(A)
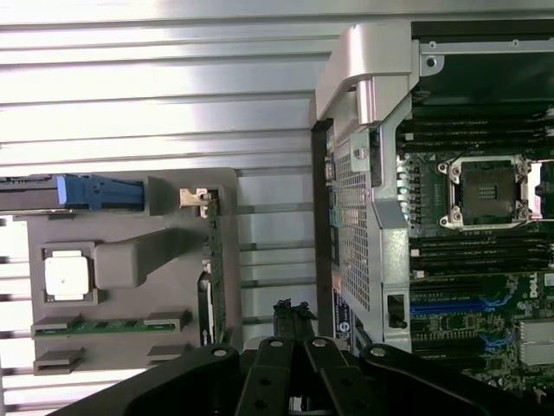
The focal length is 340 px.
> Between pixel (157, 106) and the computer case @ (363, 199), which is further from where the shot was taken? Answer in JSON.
{"value": "pixel (157, 106)"}
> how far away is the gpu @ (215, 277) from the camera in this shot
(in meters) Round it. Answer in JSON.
{"value_m": 0.29}
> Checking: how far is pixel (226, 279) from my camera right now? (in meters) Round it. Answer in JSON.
{"value_m": 0.35}
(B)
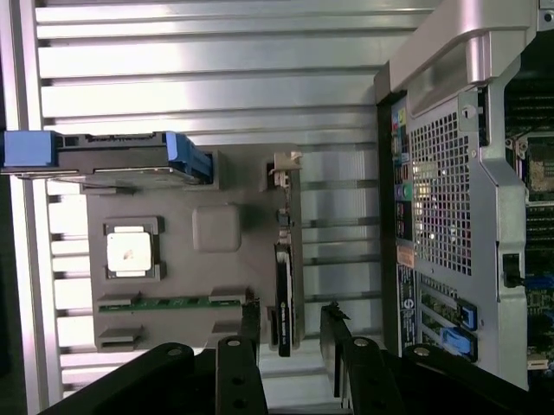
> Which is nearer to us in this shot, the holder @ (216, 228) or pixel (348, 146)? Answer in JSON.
{"value": "holder @ (216, 228)"}
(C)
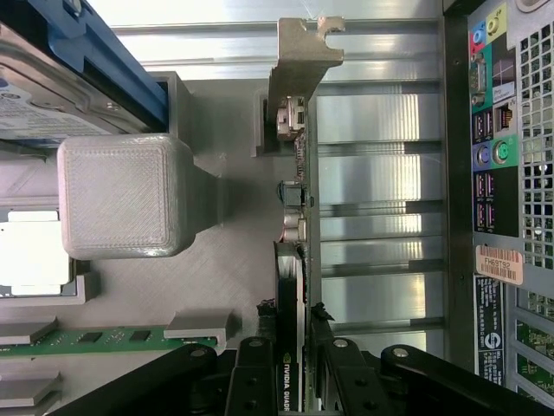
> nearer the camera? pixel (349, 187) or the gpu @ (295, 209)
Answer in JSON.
{"value": "gpu @ (295, 209)"}
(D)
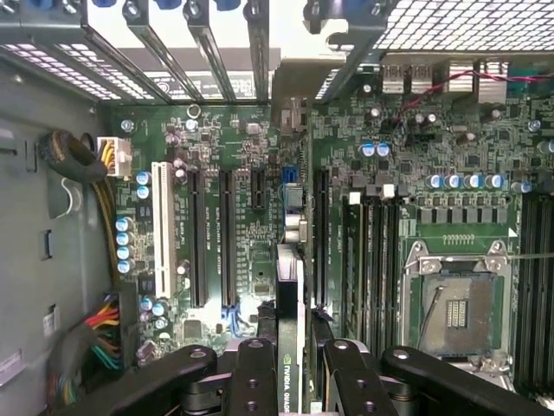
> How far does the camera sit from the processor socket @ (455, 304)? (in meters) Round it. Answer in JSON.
{"value_m": 0.23}
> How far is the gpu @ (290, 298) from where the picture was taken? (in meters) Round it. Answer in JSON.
{"value_m": 0.13}
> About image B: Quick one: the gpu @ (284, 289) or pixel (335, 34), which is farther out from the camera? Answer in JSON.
{"value": "pixel (335, 34)"}
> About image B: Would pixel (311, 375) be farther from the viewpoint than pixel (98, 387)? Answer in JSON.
{"value": true}
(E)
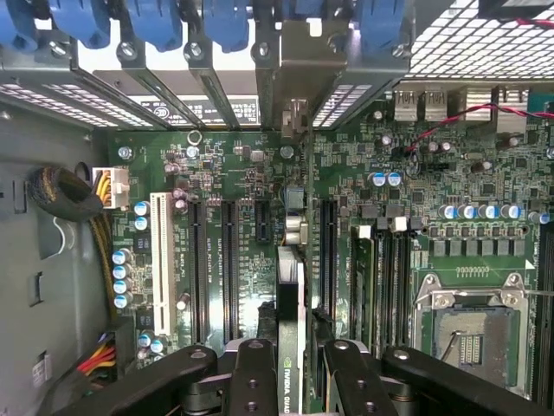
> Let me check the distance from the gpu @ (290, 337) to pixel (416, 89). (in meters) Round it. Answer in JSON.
{"value_m": 0.15}
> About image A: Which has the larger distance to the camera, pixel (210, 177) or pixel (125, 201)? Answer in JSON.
{"value": "pixel (210, 177)"}
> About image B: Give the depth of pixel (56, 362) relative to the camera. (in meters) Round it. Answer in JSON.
{"value_m": 0.35}
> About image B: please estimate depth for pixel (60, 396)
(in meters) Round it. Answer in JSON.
{"value_m": 0.36}
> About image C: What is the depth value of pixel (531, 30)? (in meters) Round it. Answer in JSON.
{"value_m": 0.16}
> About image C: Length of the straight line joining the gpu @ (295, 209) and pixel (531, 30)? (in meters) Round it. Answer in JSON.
{"value_m": 0.14}
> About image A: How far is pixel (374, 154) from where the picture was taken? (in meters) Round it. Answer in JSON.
{"value_m": 0.21}
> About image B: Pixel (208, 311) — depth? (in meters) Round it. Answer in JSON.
{"value_m": 0.35}
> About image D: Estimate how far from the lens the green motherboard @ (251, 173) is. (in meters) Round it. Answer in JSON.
{"value_m": 0.22}
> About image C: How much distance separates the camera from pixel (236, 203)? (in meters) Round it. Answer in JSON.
{"value_m": 0.22}
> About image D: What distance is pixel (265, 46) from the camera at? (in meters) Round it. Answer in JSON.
{"value_m": 0.14}
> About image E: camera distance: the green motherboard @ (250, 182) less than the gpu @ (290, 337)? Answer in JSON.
{"value": false}
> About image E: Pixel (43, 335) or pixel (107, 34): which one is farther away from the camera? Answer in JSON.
{"value": "pixel (43, 335)"}
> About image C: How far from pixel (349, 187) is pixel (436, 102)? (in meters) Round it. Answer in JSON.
{"value_m": 0.08}
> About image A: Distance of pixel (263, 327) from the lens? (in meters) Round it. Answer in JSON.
{"value_m": 0.36}
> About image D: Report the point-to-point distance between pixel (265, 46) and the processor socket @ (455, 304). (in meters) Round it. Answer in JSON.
{"value_m": 0.21}
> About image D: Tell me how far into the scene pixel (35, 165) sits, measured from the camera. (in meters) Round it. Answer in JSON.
{"value_m": 0.16}
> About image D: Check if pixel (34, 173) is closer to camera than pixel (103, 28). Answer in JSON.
{"value": false}
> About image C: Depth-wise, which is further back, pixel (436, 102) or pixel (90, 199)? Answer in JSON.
{"value": "pixel (436, 102)"}
